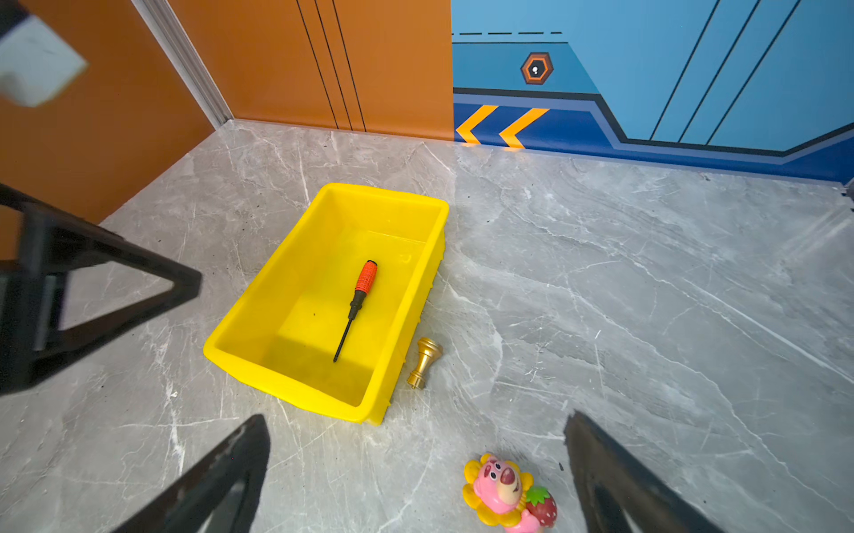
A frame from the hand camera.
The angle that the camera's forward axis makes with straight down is 37°.
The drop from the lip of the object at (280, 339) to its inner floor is 0.074 m.
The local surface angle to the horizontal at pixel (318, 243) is 88°.
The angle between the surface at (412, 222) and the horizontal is 90°.
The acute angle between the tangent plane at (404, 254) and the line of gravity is 89°.
